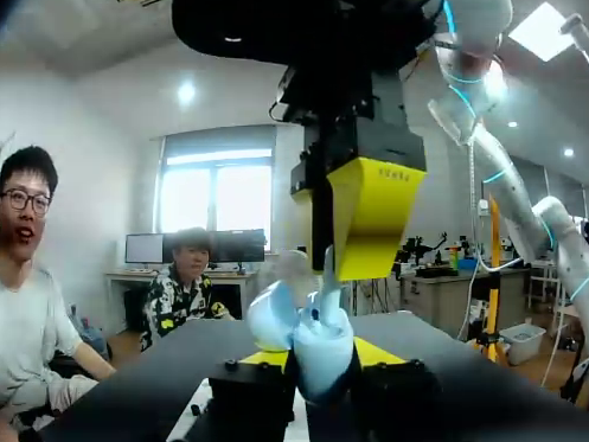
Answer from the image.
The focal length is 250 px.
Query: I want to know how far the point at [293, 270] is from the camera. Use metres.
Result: Looks like 1.36 metres.
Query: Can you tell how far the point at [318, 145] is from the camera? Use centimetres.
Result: Maybe 11 centimetres.
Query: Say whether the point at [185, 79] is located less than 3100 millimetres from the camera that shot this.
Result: Yes
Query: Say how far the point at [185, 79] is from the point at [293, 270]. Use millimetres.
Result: Just about 2097 millimetres.
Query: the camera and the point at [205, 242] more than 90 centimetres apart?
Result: Yes
